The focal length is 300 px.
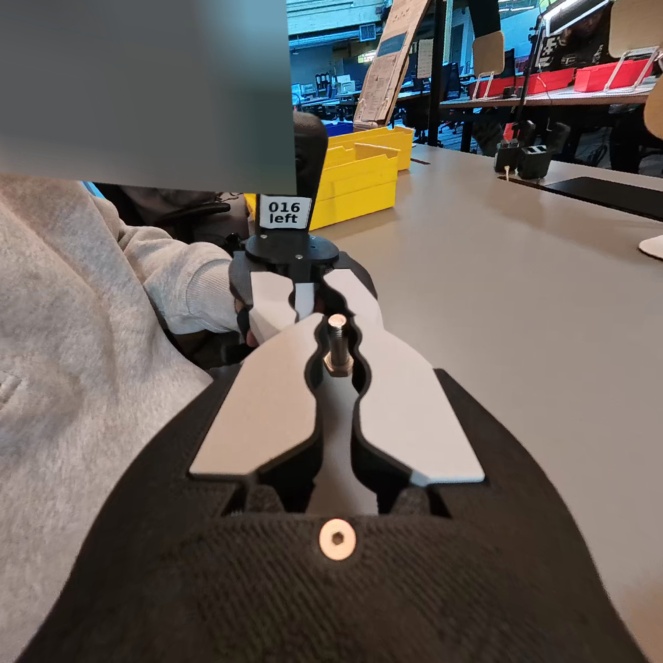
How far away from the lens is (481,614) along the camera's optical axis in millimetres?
42

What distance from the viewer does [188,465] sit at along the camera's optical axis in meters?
0.066

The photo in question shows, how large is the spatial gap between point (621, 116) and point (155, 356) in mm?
2433

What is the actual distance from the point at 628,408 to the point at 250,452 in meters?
0.278

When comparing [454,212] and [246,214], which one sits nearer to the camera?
[454,212]

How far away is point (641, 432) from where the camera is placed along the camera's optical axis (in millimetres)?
197

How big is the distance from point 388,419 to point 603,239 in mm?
508

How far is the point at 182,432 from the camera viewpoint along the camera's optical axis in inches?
2.91

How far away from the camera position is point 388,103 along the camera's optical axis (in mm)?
1086

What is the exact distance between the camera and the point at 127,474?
6.5 cm

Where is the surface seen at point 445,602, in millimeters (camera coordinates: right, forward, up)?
(17, 43, -40)

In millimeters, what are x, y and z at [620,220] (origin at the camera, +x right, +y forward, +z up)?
(435, 435, 166)

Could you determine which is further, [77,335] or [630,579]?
[77,335]

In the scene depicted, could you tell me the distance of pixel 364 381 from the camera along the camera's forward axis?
97 millimetres

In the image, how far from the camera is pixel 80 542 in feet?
0.542

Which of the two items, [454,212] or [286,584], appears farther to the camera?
[454,212]

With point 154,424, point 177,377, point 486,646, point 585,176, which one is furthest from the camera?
point 585,176

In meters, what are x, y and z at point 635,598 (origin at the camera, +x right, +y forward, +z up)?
(0.148, 0.138, -0.130)

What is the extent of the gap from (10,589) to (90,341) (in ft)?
0.528

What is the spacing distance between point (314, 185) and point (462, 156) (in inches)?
36.78

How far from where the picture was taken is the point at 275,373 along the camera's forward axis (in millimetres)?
93

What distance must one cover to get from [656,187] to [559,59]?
277.0 cm

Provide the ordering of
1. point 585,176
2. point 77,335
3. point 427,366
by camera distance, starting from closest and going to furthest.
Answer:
point 427,366 → point 77,335 → point 585,176
